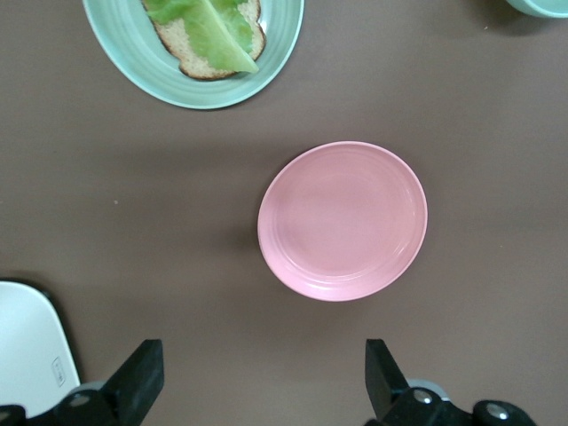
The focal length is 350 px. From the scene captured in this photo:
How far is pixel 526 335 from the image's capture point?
1.643ft

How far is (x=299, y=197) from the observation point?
1.338 feet

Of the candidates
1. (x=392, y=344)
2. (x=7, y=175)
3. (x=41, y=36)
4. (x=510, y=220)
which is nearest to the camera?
(x=41, y=36)

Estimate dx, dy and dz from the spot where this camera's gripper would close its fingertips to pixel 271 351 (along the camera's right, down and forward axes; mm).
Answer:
(-12, 128, 319)

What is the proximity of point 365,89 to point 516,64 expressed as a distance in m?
0.169

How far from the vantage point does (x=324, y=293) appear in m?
0.436

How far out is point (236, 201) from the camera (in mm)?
407

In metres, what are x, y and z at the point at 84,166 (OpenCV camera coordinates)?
(-0.225, -0.056, 0.381)

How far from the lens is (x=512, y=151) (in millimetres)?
406

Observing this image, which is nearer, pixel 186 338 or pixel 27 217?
pixel 27 217

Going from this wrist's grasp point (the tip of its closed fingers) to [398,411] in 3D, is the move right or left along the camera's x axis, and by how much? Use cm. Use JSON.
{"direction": "right", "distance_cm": 4.2}

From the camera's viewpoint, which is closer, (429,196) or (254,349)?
(429,196)

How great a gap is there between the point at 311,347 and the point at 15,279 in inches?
15.41

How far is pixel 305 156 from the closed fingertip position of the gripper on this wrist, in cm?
24.7

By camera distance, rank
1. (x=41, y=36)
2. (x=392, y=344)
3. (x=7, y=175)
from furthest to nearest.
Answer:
(x=392, y=344), (x=7, y=175), (x=41, y=36)

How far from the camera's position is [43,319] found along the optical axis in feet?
1.327

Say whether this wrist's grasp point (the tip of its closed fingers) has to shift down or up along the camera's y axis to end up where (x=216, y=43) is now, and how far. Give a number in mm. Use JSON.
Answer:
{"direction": "up", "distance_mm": 216}

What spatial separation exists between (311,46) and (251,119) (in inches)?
3.84

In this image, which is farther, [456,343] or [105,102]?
[456,343]

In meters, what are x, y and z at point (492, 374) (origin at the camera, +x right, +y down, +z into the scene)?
(0.315, 0.241, 0.522)

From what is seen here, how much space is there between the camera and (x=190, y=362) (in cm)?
48.1

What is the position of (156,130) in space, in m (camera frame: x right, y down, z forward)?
(-0.142, -0.094, 0.373)

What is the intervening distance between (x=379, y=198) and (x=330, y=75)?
0.496 ft

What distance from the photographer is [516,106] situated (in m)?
0.388

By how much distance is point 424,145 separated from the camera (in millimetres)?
398

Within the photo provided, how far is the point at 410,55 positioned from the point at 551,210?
0.273 metres

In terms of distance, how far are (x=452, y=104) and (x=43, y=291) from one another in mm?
541
